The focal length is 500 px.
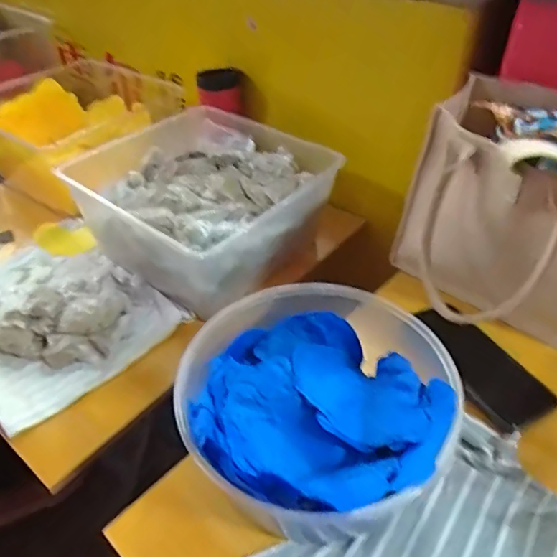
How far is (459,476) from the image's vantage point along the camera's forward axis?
44.7cm

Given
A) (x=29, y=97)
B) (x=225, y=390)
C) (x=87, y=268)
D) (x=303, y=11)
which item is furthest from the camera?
(x=29, y=97)

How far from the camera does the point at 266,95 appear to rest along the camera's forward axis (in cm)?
89.8

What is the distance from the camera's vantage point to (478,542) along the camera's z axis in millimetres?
408

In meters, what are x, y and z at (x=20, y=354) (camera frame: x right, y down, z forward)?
(-0.316, 0.094, 0.603)

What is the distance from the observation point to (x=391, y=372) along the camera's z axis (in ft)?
1.557

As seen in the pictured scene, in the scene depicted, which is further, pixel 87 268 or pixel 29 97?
pixel 29 97

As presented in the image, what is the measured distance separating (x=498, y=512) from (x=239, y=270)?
370 millimetres

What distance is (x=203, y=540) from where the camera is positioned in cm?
47.3

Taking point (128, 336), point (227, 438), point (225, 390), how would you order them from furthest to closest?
point (128, 336), point (225, 390), point (227, 438)

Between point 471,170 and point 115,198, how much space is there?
0.491 meters

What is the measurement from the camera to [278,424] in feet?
1.426

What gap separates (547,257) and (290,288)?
0.771 ft

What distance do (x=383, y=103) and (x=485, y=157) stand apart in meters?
0.505

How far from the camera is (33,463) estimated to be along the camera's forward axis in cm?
53.9

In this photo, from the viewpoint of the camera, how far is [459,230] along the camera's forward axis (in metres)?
0.535

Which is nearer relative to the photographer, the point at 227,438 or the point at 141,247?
the point at 227,438

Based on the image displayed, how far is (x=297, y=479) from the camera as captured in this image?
405mm

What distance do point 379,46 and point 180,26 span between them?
84.4 cm

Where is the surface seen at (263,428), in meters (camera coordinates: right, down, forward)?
(-0.013, 0.130, 0.430)

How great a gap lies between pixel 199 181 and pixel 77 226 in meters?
0.239

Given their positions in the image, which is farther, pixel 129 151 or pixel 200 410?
pixel 129 151

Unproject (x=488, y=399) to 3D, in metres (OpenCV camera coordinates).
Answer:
(0.280, 0.161, 0.669)
